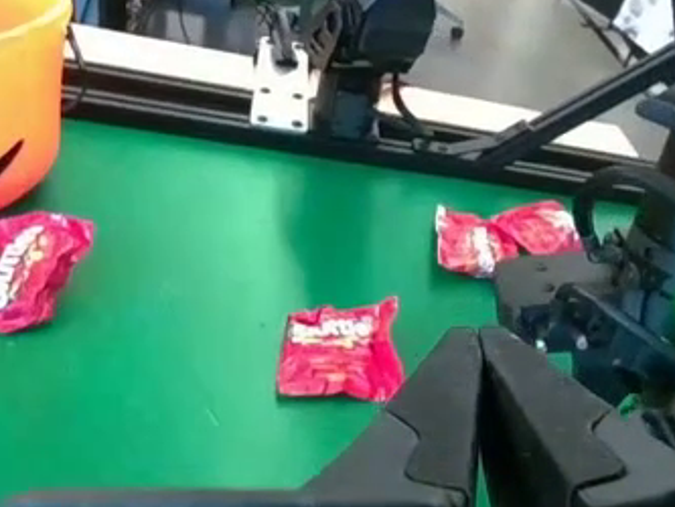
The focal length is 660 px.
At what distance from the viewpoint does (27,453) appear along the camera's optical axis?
340 millimetres

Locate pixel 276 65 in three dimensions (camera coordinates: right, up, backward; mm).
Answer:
(-59, 190, -676)

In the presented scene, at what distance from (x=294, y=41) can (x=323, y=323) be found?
0.407 m

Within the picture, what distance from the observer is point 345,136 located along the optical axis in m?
0.593

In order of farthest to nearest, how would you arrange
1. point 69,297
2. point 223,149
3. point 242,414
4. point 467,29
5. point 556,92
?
point 467,29, point 556,92, point 223,149, point 69,297, point 242,414

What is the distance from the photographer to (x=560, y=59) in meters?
3.292

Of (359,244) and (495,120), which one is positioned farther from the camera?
(495,120)

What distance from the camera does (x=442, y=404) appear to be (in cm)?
7.5

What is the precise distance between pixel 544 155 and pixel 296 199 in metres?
0.266

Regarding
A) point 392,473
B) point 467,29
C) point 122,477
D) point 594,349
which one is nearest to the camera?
point 392,473

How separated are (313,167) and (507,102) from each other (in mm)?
2403

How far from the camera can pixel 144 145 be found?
0.561 m

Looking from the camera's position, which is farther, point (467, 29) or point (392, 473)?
point (467, 29)

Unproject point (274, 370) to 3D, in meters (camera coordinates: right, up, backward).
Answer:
(-0.036, -0.070, -0.404)

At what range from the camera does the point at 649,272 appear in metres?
0.283

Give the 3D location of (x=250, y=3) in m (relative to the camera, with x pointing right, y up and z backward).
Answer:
(-0.332, 0.980, -2.614)

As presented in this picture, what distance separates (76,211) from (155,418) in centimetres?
18.6

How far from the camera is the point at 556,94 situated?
2.944 m

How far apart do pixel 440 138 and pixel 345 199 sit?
0.480ft

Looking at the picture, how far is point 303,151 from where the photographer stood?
1.947 feet

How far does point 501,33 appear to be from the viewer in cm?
340.9

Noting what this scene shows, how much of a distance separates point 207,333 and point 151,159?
0.631 ft

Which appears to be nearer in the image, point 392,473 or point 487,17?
point 392,473
